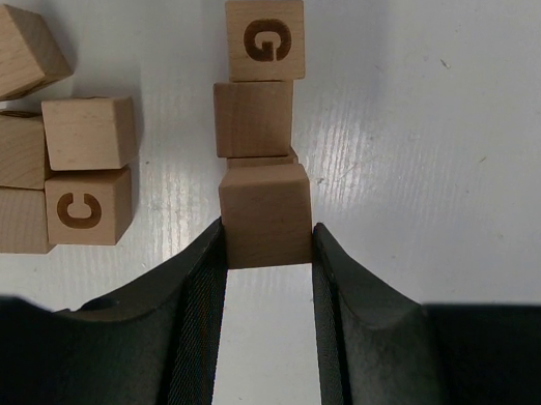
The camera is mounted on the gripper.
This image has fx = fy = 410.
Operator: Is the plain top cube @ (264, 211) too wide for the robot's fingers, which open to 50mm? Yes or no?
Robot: No.
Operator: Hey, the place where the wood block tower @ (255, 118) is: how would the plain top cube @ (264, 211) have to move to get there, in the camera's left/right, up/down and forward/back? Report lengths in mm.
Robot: 5mm to the left; 36mm up; 21mm forward.
